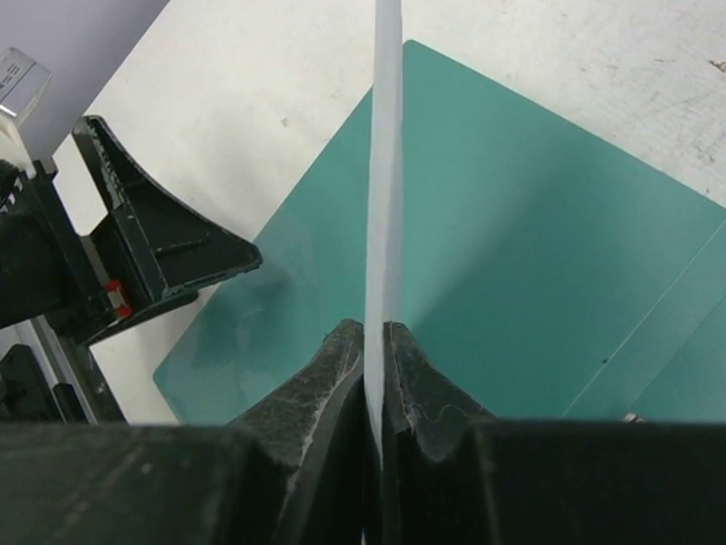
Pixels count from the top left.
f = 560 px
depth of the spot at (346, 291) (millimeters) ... 358
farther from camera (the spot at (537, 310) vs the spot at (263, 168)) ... spot at (263, 168)
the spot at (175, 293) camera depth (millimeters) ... 298
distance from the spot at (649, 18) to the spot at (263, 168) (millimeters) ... 271
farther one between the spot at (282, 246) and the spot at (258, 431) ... spot at (282, 246)
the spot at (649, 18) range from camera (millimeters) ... 311
